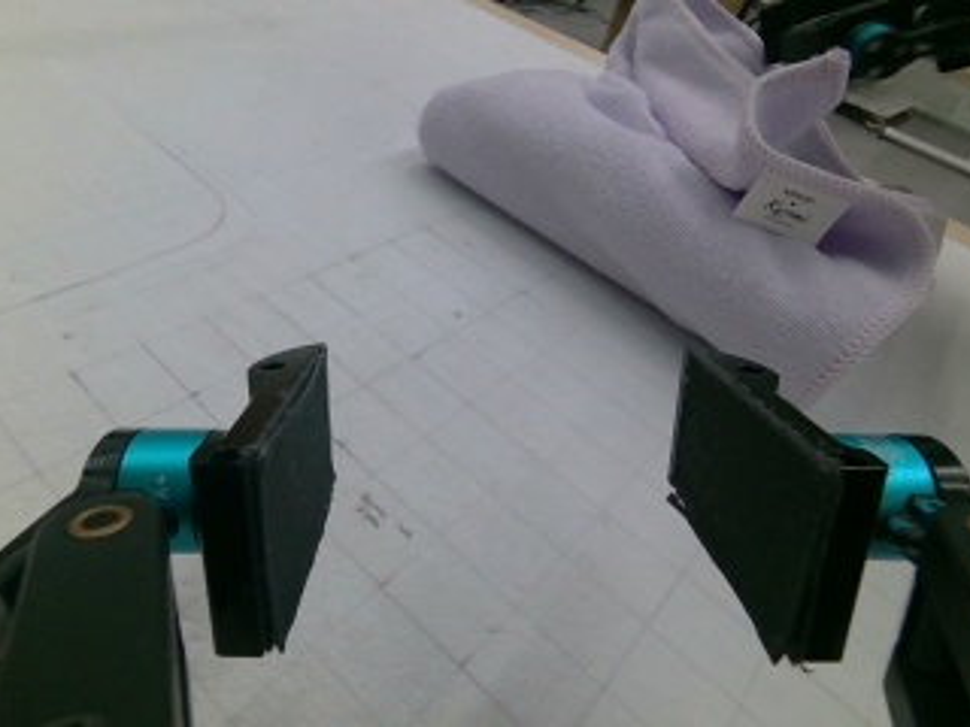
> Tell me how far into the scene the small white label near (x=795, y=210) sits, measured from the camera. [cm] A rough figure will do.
20
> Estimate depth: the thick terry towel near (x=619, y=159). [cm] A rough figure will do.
23
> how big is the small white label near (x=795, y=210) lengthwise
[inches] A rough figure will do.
1
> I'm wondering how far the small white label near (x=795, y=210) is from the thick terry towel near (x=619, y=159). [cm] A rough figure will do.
6
